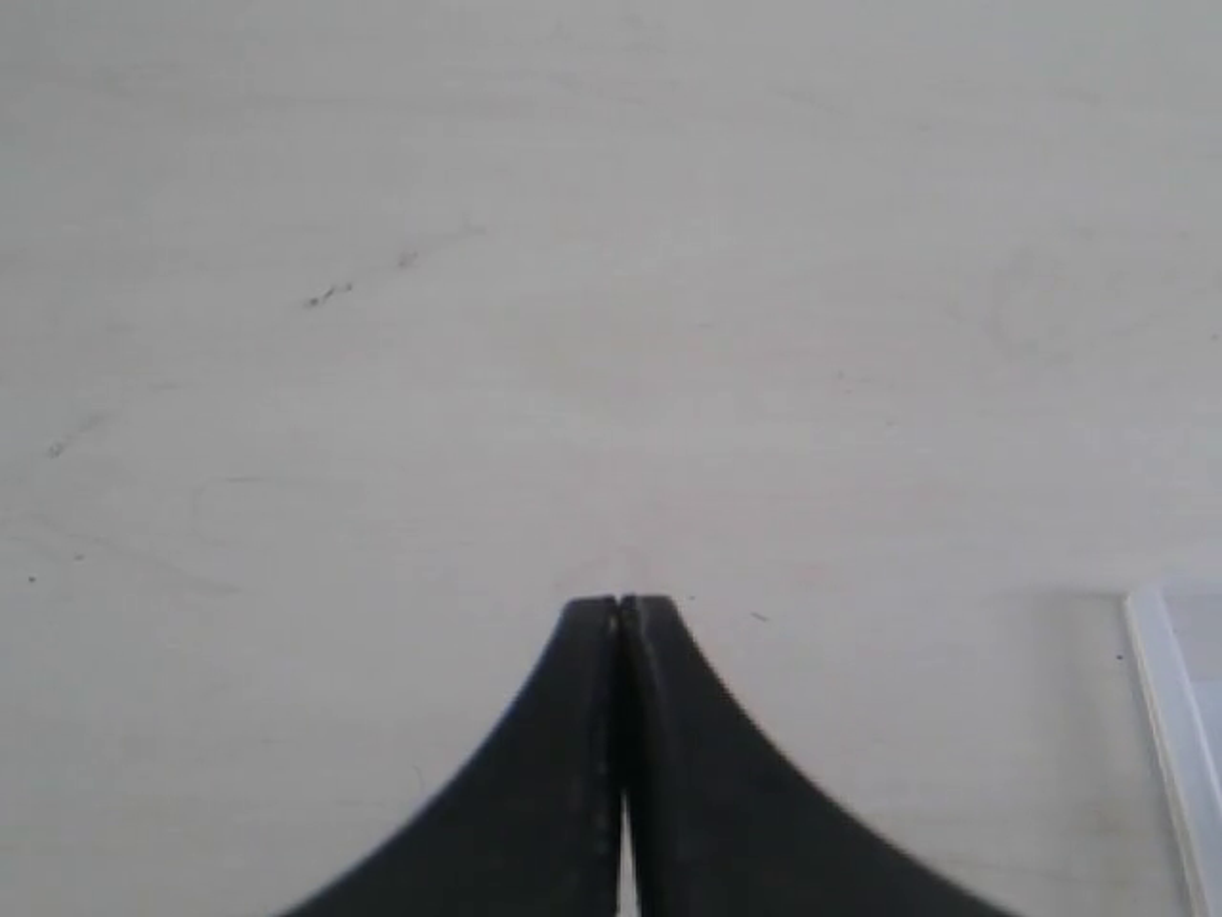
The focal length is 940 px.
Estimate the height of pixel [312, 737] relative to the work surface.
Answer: 0.0 cm
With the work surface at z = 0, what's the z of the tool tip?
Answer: 11.5 cm
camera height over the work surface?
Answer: 23.6 cm
